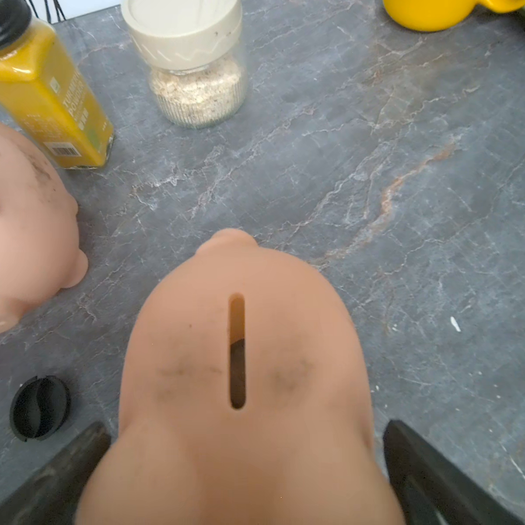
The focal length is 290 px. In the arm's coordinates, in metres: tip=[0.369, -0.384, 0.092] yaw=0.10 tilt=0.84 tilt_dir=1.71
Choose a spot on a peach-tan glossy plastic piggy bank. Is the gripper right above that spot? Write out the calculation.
Peach-tan glossy plastic piggy bank: pixel (246, 436)
Where the gripper would land: (245, 431)
Gap right in the image ≈ 0.001 m
Gap up in the image ≈ 0.002 m
Image right, in the arm's axes = (cos(yaw), sin(yaw)) = (cos(0.10), sin(0.10)) = (0.995, 0.100)
Image up, in the arm's axes = (-sin(yaw), cos(yaw)) = (-0.100, 0.995)
Move = gap right · image right + gap up · image up = 0.001 · (0.995, 0.100) + 0.002 · (-0.100, 0.995) = (0.001, 0.002) m
New position = tip + move = (0.369, -0.384) + (0.001, 0.002) = (0.370, -0.382) m
Length of the move = √(0.001² + 0.002²) = 0.002 m
Lined up (within 0.02 m)? 0.002 < 0.02, so yes
